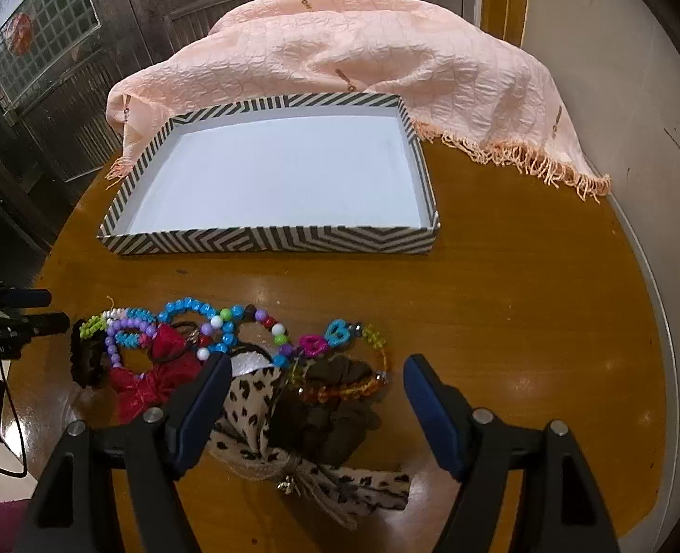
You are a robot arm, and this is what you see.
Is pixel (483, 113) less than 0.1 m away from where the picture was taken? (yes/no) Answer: no
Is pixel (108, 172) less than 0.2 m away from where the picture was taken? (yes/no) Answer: no
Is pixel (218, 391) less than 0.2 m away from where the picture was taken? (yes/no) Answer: yes
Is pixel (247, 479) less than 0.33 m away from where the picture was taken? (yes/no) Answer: yes
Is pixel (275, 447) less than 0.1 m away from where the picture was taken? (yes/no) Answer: no
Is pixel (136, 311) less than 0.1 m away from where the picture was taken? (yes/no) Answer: no
